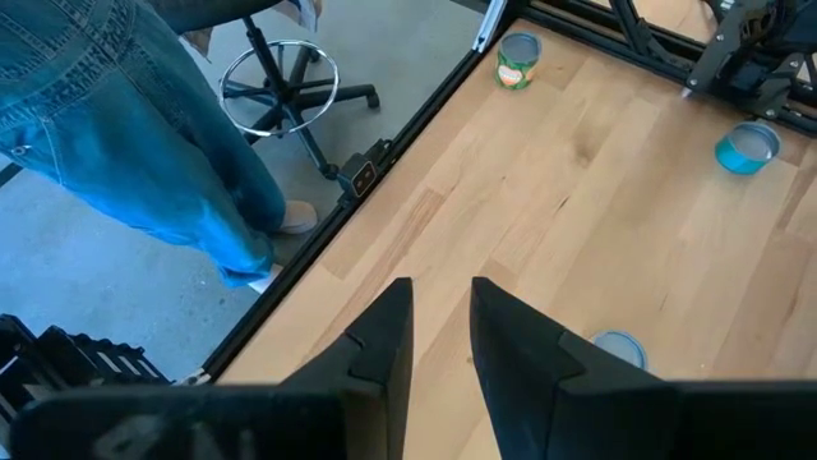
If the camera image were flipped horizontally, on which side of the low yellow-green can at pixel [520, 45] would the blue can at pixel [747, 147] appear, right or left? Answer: Left.
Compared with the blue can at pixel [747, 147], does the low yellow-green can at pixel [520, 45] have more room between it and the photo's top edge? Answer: No.
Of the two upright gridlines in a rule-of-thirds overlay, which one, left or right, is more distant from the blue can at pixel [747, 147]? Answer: Left.
